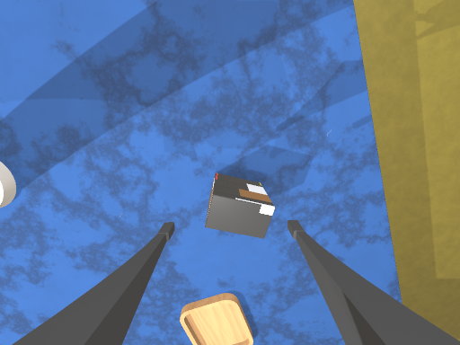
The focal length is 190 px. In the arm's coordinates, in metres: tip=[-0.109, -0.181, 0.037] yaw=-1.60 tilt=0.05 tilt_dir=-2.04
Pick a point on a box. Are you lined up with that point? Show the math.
Box: pixel (239, 207)
Spot straight below the gripper: (228, 197)
Offset right in the picture ≈ 0.012 m
Offset up in the picture ≈ -0.012 m
Picture right, in the arm's axes = (cos(yaw), sin(yaw)) = (cos(-1.60), sin(-1.60)) = (-0.029, -1.000)
Picture up, in the arm's axes = (-sin(yaw), cos(yaw)) = (1.000, -0.029)
Move = offset right × picture right + offset up × picture up = 0.012 × (-0.029, -1.000) + (-0.012) × (1.000, -0.029) = (-0.012, -0.012) m
New position = tip + move = (-0.109, -0.181) + (-0.012, -0.012) = (-0.121, -0.193) m
Distance to move = √((-0.012)² + (-0.012)²) = 0.017 m
Lined up (within 0.02 m)? 0.017 < 0.02, so yes
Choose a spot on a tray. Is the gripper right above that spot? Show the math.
Tray: pixel (216, 322)
Spot straight below the gripper: (228, 197)
Offset right in the picture ≈ -0.025 m
Offset up in the picture ≈ -0.305 m
Picture right, in the arm's axes = (cos(yaw), sin(yaw)) = (cos(-1.60), sin(-1.60)) = (-0.029, -1.000)
Picture up, in the arm's axes = (-sin(yaw), cos(yaw)) = (1.000, -0.029)
Move = offset right × picture right + offset up × picture up = -0.025 × (-0.029, -1.000) + (-0.305) × (1.000, -0.029) = (-0.304, 0.034) m
New position = tip + move = (-0.109, -0.181) + (-0.304, 0.034) = (-0.413, -0.147) m
Distance to move = √((-0.304)² + 0.034²) = 0.306 m
Lined up (within 0.02 m)? 0.306 ≥ 0.02, so no
